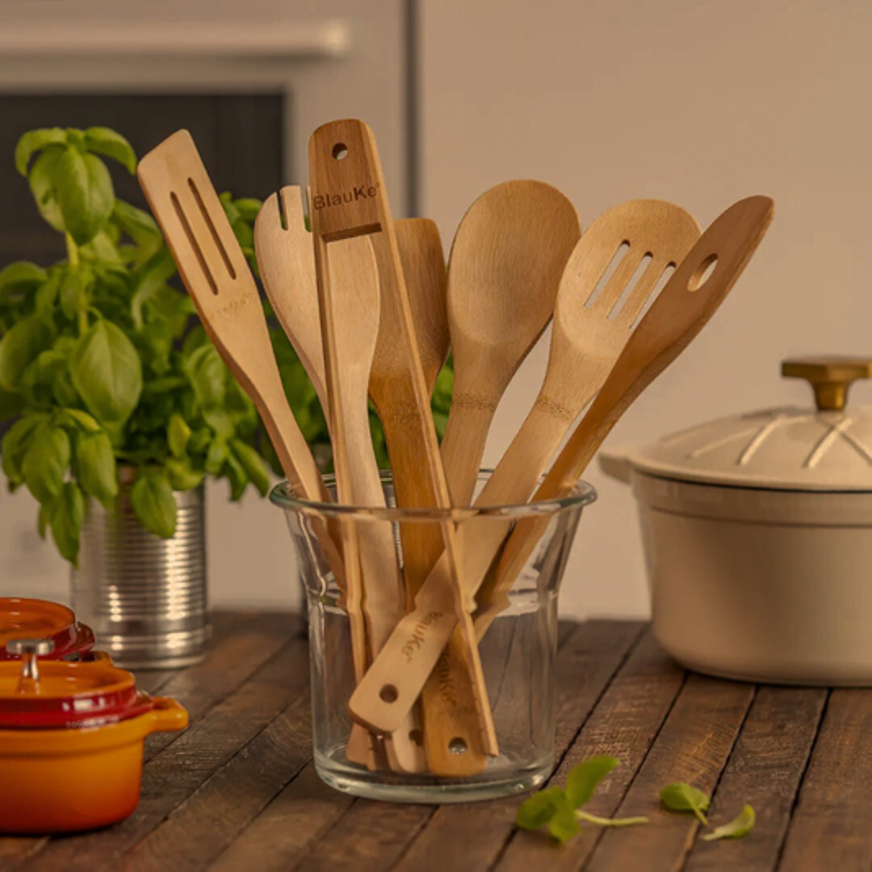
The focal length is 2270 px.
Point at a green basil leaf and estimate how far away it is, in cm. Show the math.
Location: (107, 373)
Opposite edges: (98, 321), (118, 426)
Span in the image = √((118 − 98)² + (426 − 321)²) = 107 px
Physical span ≈ 5.7 cm
Distance from the camera = focal length × physical span / span in the image = 2270 × 5.7 / 107 = 120.9 cm
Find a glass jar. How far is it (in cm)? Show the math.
Location: (496, 629)
Opposite edges: (434, 511), (437, 802)
Span in the image = √((437 − 434)² + (802 − 511)²) = 291 px
Physical span ≈ 13.4 cm
Distance from the camera = focal length × physical span / span in the image = 2270 × 13.4 / 291 = 104.5 cm
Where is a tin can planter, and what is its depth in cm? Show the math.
Location: (144, 583)
Opposite edges: (126, 470), (159, 668)
Span in the image = √((159 − 126)² + (668 − 470)²) = 201 px
Physical span ≈ 11.2 cm
Distance from the camera = focal length × physical span / span in the image = 2270 × 11.2 / 201 = 126.5 cm
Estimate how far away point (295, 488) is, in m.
1.043
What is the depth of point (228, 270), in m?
1.023
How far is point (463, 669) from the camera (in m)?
1.015
